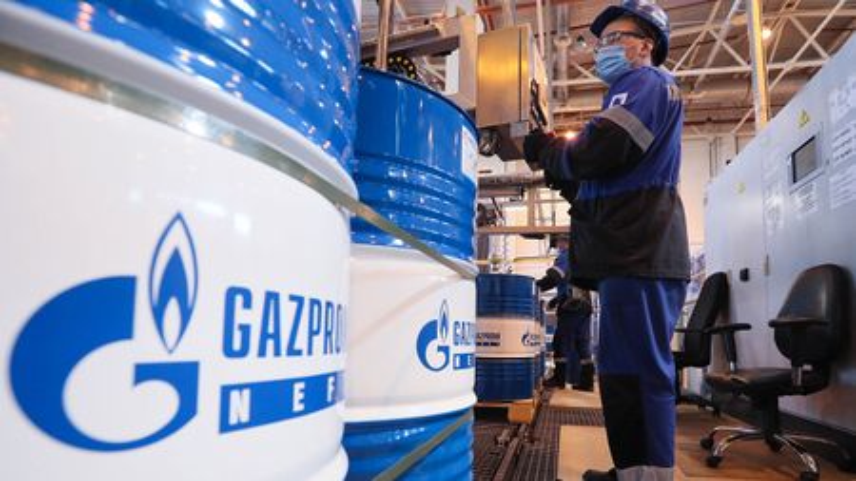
Of the blue overall at 632,257 and the point at 136,400, which lies nearer to the camera? It looks like the point at 136,400 is nearer.
I'm trying to figure out if the point at 174,411 or the point at 611,345 is closer to the camera. Which? Should be the point at 174,411.
What distance separates the blue overall at 632,257 from the electrical box at 510,90? I need it in metres. 0.78 m
